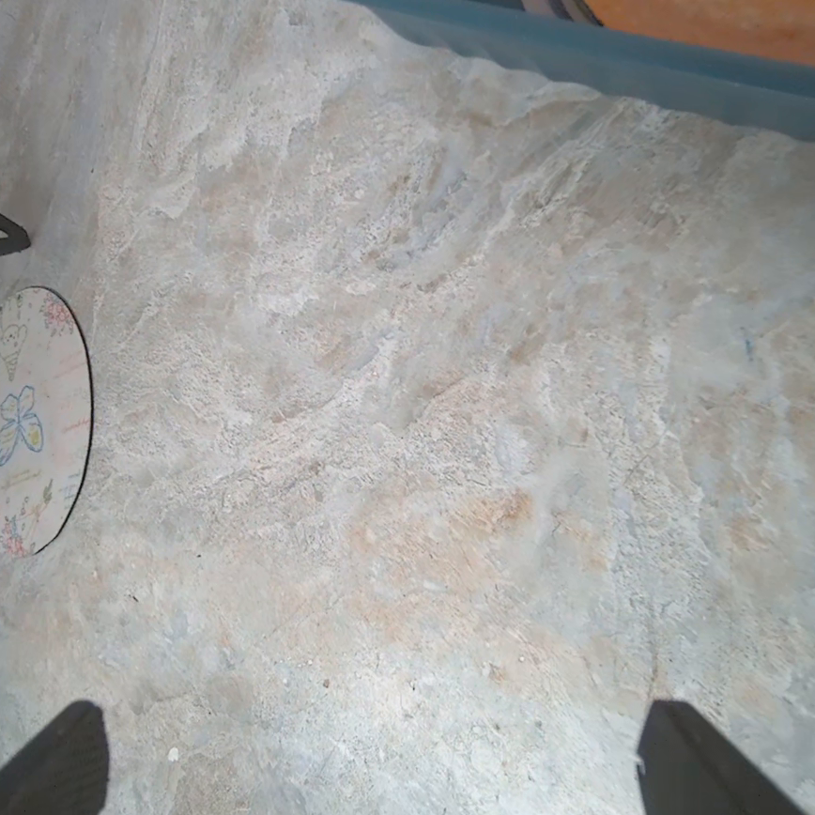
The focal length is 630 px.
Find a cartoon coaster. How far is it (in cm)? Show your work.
Position in the image: (14, 407)
Edge pixels: (3, 301), (25, 555)
Apparent size = sqrt((25 - 3)**2 + (555 - 301)**2) = 255 px
Physical size ~ 18.5 cm
Distance = focal length * physical size / apparent size = 630 * 18.5 / 255 = 45.7 cm
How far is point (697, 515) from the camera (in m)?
0.223
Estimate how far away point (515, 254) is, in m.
0.270
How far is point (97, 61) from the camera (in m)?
0.464
